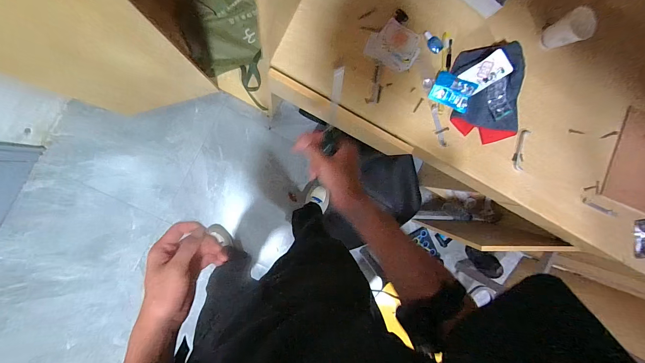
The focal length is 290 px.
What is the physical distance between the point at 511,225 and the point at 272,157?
1.08 m

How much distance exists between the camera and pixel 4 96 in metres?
0.98

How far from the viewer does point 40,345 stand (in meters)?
1.27

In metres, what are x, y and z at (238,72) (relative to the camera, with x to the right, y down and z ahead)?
(-0.350, -0.453, 1.188)

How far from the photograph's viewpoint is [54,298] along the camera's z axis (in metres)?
1.26

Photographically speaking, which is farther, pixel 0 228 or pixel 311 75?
pixel 0 228

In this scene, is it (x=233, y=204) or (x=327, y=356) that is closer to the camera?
(x=327, y=356)

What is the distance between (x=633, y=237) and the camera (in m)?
0.78

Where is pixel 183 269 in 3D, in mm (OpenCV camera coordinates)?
(-169, 108, 347)

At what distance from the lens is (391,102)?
2.202 feet

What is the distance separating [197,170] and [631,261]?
1.51 m

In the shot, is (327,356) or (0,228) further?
(0,228)

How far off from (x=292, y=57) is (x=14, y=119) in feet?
3.69

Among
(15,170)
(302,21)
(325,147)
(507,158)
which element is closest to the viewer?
(325,147)

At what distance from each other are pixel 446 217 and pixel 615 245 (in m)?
0.67

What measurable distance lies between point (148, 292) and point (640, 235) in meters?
1.16

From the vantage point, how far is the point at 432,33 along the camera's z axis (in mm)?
683

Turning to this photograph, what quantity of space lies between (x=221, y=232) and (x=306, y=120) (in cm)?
63.6

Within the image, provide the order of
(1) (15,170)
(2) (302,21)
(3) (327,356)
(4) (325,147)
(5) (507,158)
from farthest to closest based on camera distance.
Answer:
(1) (15,170), (5) (507,158), (2) (302,21), (3) (327,356), (4) (325,147)

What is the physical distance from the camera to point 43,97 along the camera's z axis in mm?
1085

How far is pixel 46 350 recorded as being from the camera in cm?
128.1

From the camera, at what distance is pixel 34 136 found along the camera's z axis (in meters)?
1.12

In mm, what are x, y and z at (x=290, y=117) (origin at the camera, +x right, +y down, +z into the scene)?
(-146, -293, 1307)
